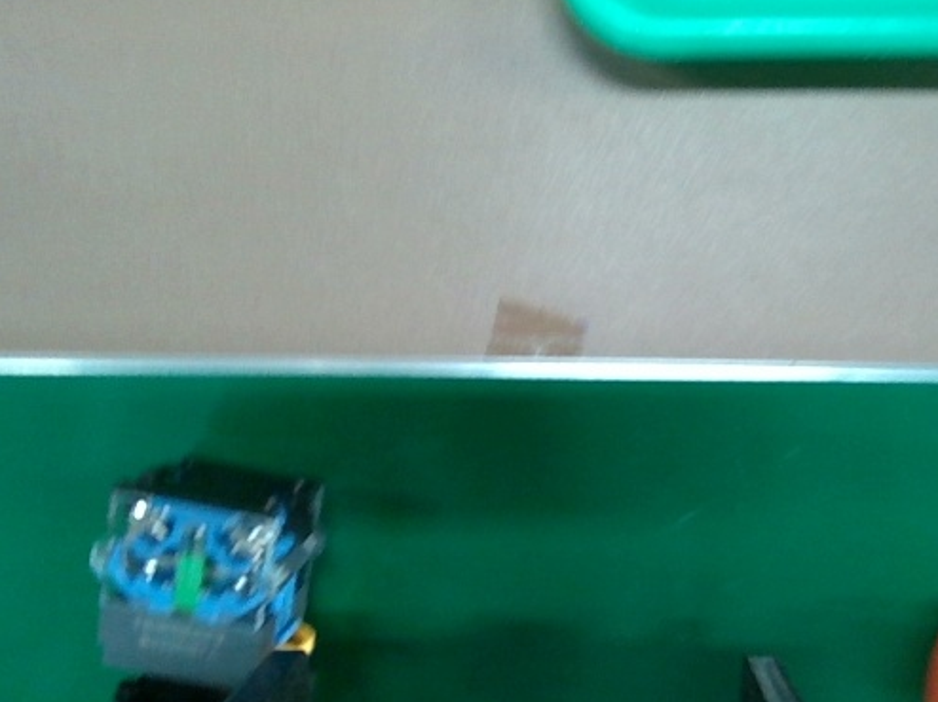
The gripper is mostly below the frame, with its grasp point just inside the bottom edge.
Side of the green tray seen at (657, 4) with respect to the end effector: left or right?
Right, judging by the image.
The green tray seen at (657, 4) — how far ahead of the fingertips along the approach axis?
6.4 cm or so.
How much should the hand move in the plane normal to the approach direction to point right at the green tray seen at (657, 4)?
Move the gripper 3.4 cm to the right and 16.9 cm up.
